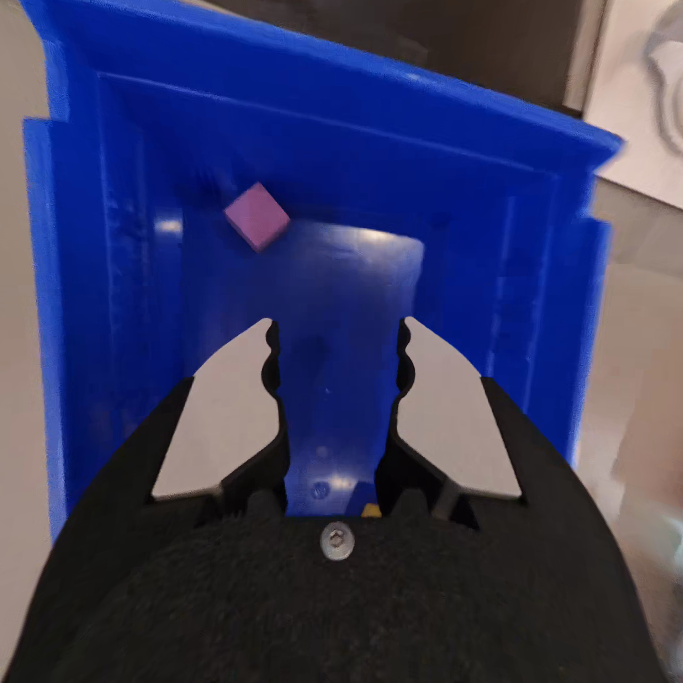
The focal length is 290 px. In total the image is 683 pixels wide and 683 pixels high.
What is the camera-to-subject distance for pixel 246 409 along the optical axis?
0.08 m

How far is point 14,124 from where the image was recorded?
150 millimetres

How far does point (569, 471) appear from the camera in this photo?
0.210 ft

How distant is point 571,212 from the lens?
0.458ft

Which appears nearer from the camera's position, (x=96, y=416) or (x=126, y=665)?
(x=126, y=665)

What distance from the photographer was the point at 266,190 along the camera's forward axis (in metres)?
0.17

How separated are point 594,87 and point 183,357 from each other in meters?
0.38

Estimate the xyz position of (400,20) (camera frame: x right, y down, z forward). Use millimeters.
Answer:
(39, -216, 193)

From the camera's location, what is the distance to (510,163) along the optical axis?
0.14 metres

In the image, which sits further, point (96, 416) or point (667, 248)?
point (667, 248)

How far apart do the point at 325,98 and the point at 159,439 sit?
12.5cm

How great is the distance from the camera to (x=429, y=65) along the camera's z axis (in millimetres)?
201

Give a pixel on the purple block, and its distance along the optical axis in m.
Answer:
(257, 216), 0.160 m

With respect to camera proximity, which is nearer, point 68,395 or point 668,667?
point 68,395

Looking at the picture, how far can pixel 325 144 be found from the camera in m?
0.13

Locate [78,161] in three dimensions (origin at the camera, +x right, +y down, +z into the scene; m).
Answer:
(-0.080, -0.055, 0.087)

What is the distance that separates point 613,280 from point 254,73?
332mm

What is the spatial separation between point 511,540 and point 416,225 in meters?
0.20

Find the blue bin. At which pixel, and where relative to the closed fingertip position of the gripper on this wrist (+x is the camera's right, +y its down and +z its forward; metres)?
(462, 155), offset (0.058, -0.078, -0.009)
